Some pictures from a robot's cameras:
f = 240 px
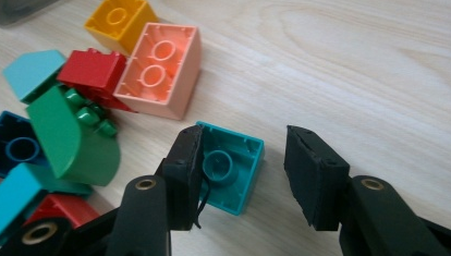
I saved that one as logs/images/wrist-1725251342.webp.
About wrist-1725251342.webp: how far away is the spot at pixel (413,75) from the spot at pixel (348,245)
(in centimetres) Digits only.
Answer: 10.1
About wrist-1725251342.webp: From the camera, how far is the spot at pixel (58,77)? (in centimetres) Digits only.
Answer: 12.3
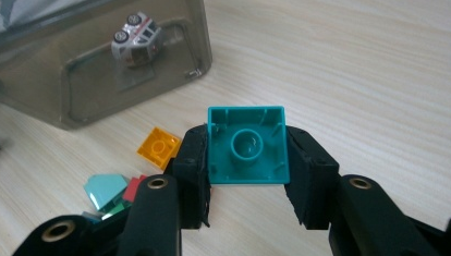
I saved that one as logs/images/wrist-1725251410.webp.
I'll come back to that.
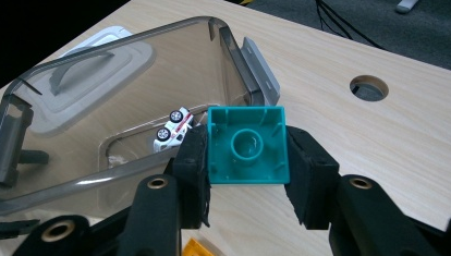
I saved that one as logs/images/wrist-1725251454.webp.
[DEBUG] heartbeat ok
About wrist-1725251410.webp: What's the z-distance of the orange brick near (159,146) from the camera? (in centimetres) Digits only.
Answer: 22.8
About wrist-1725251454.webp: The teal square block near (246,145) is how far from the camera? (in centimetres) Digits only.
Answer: 9.7
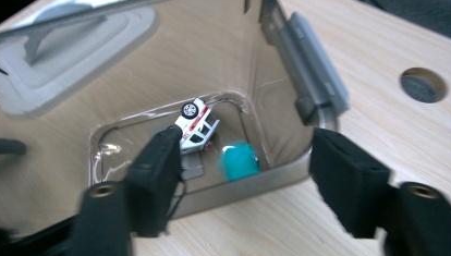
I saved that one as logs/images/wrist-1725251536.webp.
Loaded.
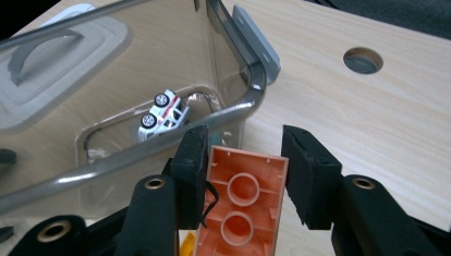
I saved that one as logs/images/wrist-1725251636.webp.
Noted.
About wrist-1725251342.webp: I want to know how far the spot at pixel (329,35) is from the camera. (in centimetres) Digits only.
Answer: 13.7
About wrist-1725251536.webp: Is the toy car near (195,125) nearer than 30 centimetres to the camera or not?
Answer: yes
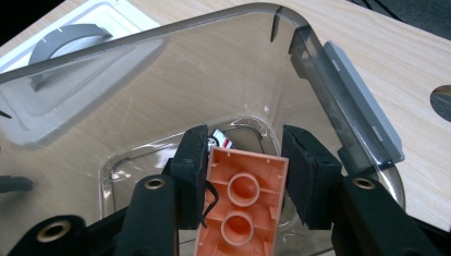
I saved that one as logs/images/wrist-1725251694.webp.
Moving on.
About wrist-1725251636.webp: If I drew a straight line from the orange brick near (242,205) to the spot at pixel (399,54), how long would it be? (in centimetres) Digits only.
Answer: 34.7
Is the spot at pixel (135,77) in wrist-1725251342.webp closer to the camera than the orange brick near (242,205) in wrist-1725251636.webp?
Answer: no
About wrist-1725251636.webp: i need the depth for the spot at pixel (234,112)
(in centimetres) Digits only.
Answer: 14.9
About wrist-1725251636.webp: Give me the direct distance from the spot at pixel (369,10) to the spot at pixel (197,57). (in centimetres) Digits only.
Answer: 137.1
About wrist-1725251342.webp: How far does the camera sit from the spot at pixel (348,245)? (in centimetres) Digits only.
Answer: 6.6
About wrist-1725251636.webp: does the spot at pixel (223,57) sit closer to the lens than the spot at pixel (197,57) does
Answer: yes
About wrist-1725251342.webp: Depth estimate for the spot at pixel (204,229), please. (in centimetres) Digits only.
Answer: 11.3
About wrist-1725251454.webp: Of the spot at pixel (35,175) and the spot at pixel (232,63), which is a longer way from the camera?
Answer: spot at pixel (35,175)
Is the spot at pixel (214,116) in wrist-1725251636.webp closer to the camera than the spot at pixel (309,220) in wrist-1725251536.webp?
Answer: yes
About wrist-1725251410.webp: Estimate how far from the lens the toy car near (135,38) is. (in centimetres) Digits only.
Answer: 19.6
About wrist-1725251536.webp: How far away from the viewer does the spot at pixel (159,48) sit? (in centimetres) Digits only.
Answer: 33.0
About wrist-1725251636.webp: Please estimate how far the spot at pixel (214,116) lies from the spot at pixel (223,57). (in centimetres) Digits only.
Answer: 10.1
